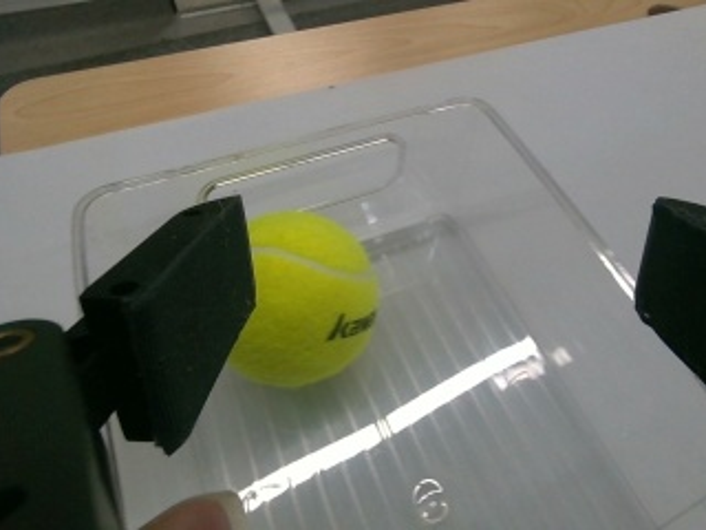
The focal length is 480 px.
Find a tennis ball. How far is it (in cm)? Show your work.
Position in the image: (305, 332)
Endpoints: (296, 386), (319, 215)
Apparent size = √((319 − 296)² + (386 − 215)²) = 173 px
True size ≈ 6.1 cm
Depth = focal length × true size ÷ apparent size = 480 × 6.1 ÷ 173 = 16.9 cm
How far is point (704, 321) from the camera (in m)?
0.082
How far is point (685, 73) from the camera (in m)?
0.361
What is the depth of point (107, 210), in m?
0.169
